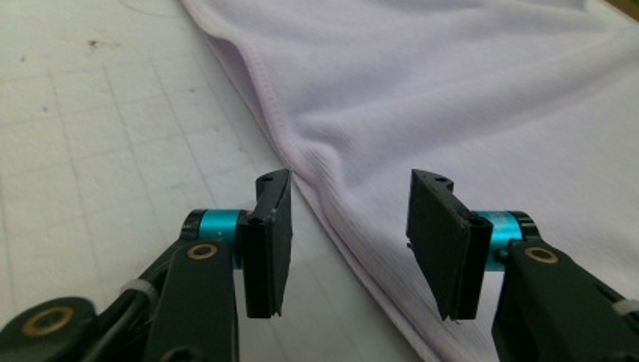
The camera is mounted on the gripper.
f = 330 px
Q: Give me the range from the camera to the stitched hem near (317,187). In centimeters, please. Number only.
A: 11.8
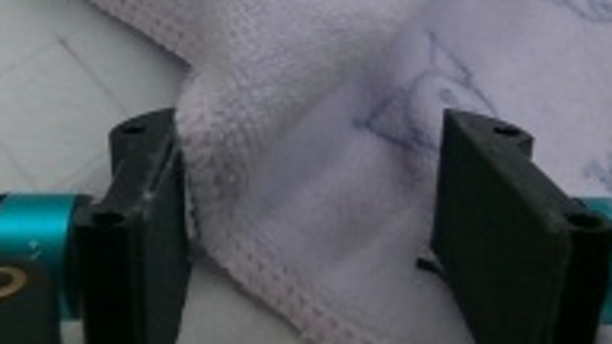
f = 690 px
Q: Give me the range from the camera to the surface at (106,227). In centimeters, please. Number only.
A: 6.8
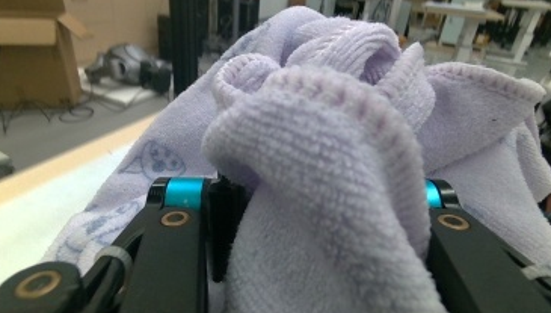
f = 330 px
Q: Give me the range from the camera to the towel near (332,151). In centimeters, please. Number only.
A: 5.8
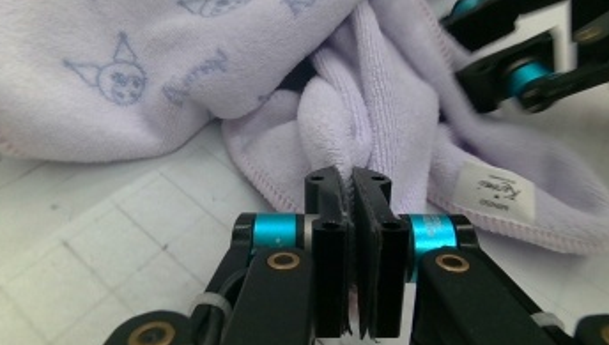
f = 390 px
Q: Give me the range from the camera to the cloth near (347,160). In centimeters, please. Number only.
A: 11.0
